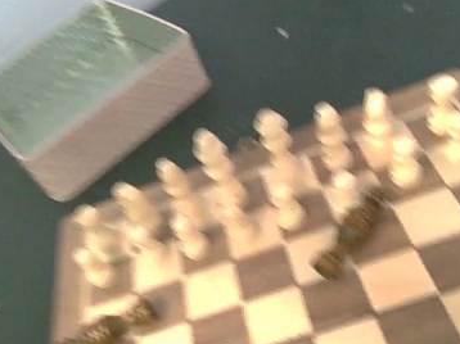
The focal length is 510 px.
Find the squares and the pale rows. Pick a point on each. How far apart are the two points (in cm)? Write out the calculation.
Squares: pixel (411, 339), depth ≈ 22.5 cm
Pale rows: pixel (283, 172), depth ≈ 30.1 cm
Gap in the image plane ≈ 9.5 cm
Depth gap = 30.1 - 22.5 = 7.6 cm
Total distance = √(gap in the image plane² + depth gap²) = √(9.5² + 7.6²) = 12.2 cm
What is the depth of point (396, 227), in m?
0.262
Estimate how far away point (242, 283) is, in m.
0.275
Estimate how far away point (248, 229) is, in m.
0.290
